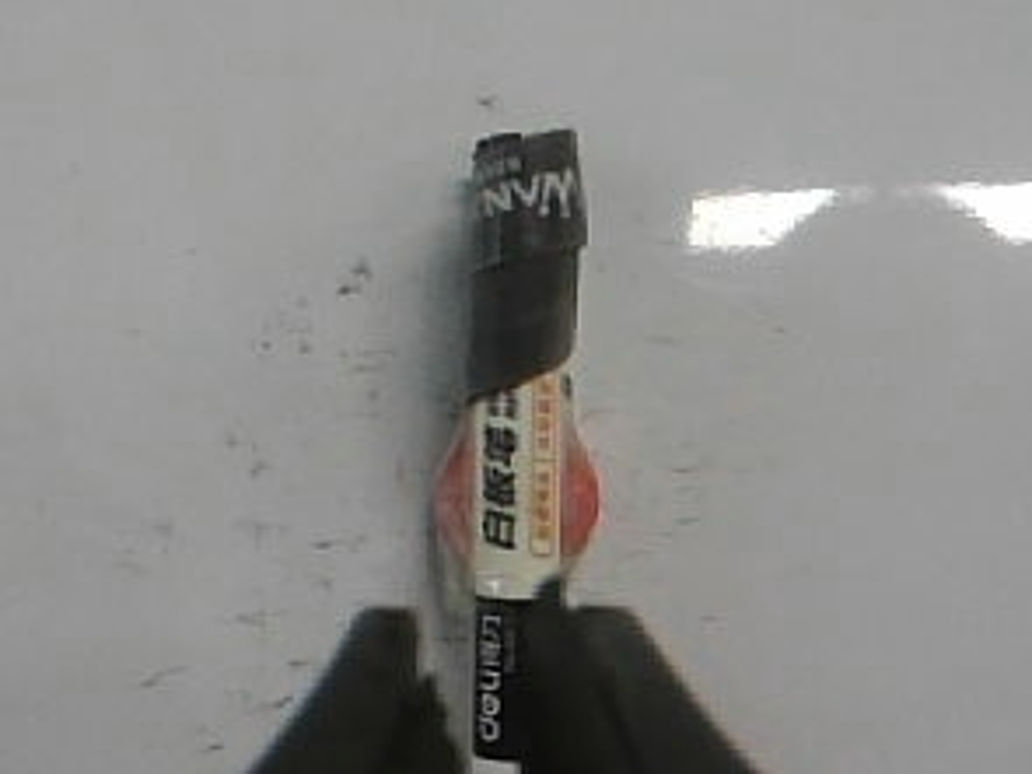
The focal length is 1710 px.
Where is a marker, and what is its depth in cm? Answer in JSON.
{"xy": [516, 499], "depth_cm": 28.6}
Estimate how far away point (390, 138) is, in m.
0.323
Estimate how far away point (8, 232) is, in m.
0.327
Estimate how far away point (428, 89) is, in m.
0.323
